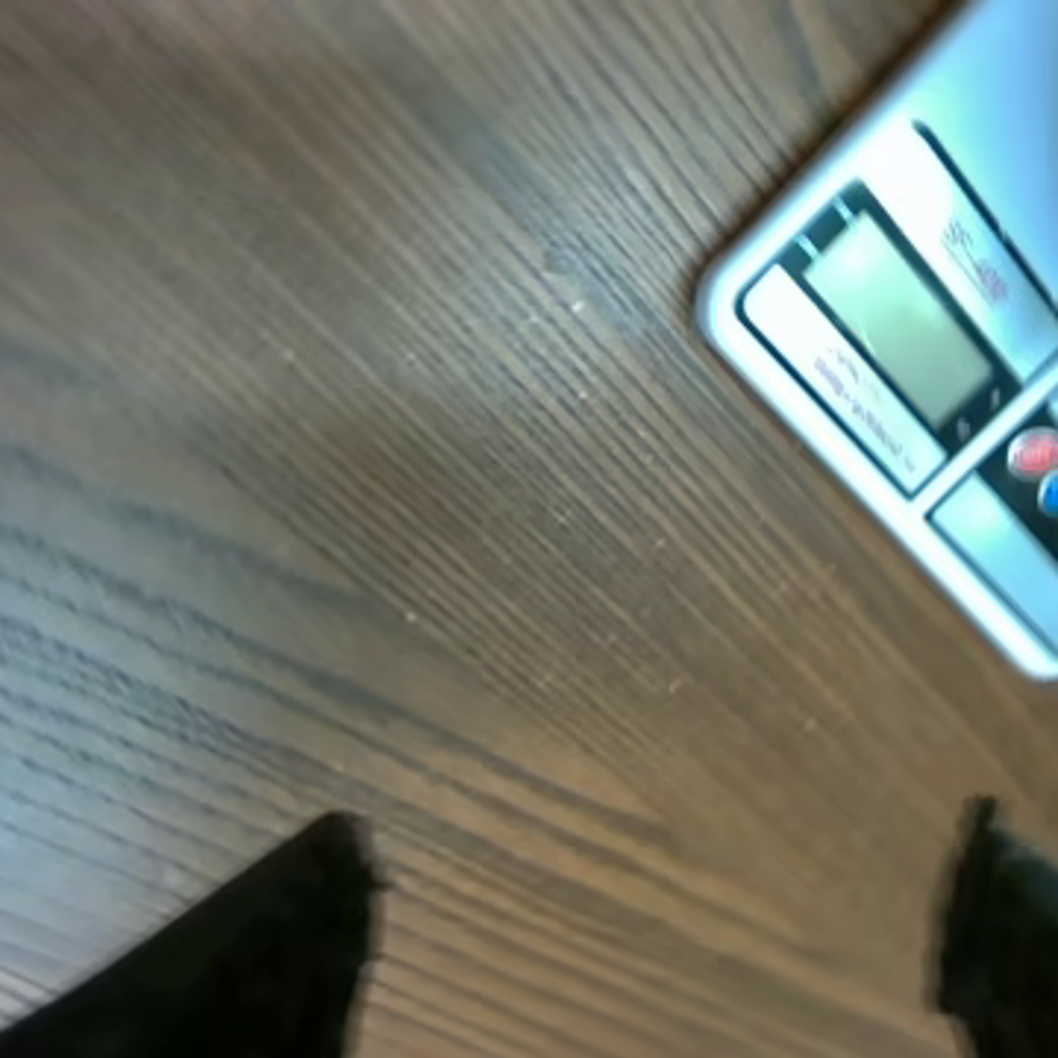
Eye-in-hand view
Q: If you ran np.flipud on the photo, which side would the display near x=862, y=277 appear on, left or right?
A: right
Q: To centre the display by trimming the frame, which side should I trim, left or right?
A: left
